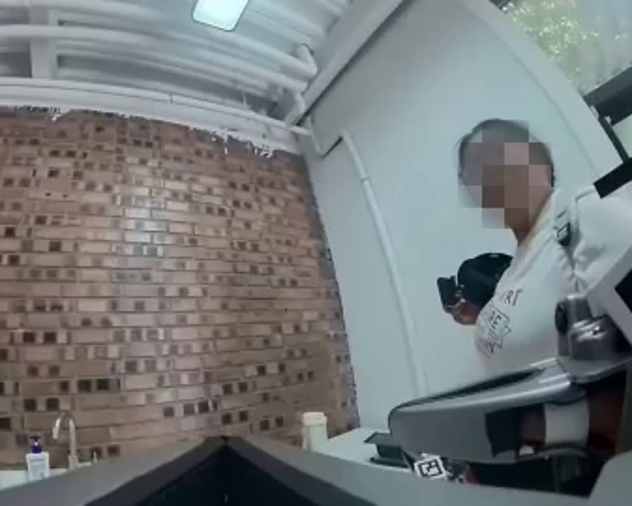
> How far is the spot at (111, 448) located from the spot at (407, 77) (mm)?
2159 mm.
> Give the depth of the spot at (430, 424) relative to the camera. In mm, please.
160 mm.
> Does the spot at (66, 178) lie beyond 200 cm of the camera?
No.
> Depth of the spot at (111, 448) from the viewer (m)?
0.636 m.
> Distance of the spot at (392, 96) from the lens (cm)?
155.1 cm.
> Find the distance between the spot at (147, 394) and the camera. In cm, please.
80.3 cm.
